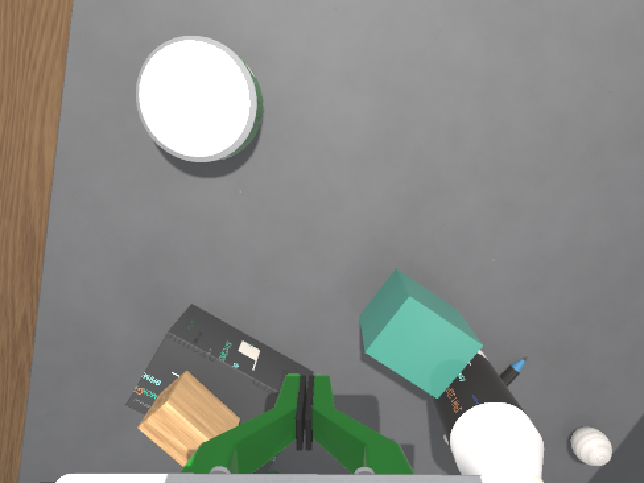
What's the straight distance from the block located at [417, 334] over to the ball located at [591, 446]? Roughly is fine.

8 inches

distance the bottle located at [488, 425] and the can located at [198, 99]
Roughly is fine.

11 inches

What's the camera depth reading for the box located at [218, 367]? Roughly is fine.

12 inches

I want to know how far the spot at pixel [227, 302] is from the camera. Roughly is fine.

14 inches

